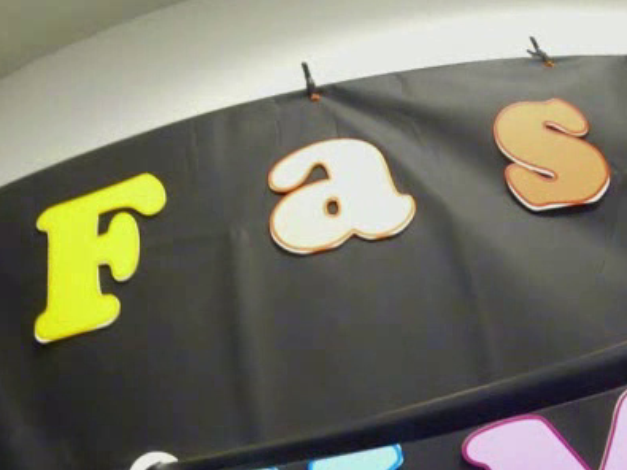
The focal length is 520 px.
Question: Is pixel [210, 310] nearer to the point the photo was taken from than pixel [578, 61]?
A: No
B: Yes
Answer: B

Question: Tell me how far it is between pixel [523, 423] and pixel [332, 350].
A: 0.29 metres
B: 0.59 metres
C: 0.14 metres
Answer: A

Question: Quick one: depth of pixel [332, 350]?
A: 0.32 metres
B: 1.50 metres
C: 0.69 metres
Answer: C

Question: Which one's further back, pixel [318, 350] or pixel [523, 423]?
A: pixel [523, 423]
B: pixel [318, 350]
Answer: B

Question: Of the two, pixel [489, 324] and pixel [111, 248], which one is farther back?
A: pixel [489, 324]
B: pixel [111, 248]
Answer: B

